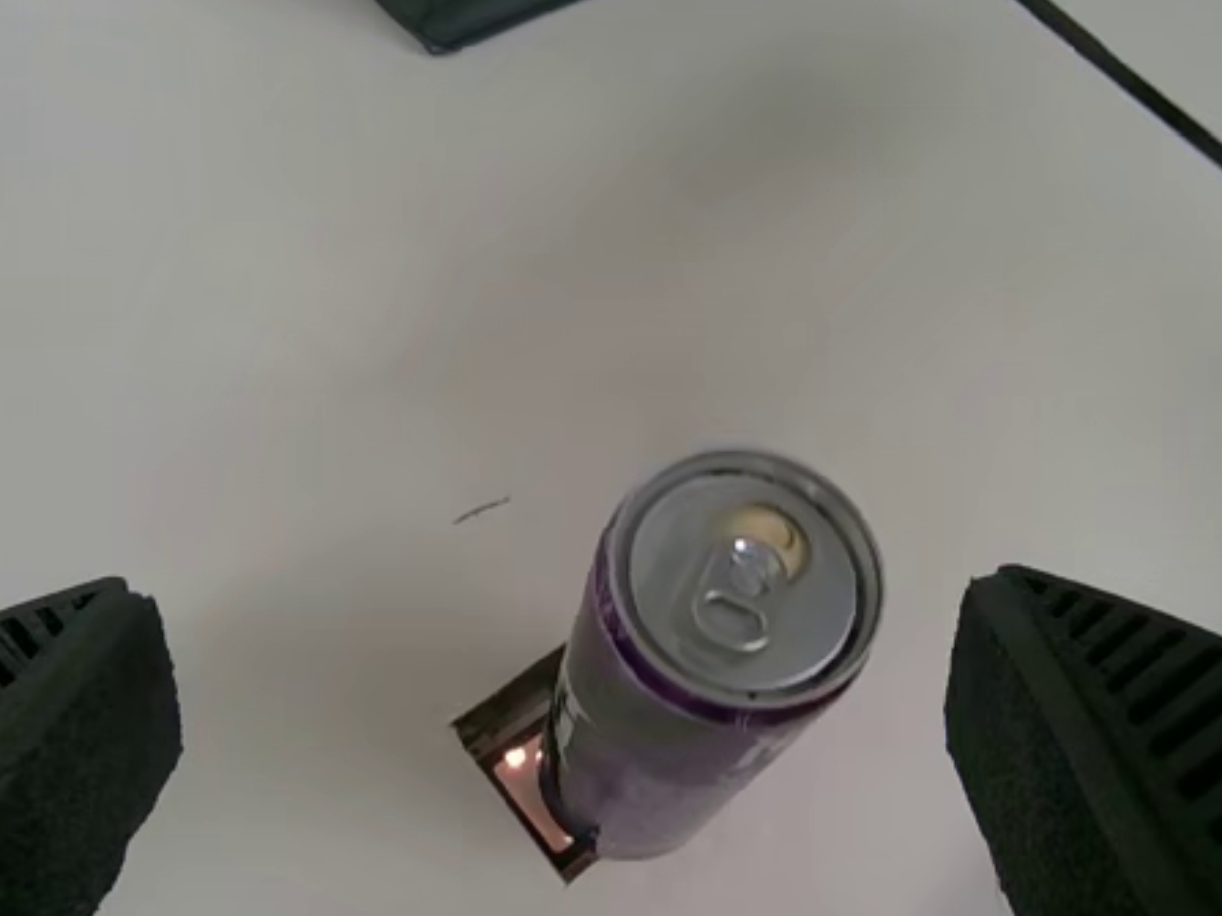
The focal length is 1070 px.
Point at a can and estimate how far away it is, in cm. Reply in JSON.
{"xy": [712, 654], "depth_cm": 19.5}
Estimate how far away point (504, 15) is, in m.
0.467
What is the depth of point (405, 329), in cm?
39.1
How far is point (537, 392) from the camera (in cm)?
38.8
